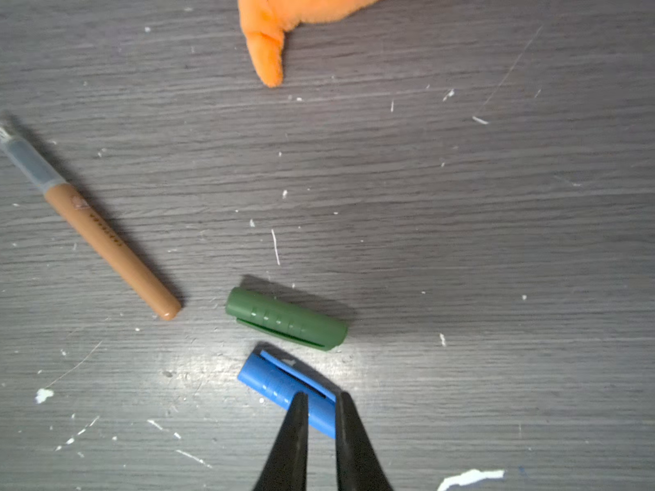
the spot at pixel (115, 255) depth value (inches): 5
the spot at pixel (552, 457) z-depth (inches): 5
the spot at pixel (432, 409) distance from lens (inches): 6
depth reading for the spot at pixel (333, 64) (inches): 5
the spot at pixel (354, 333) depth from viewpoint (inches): 5
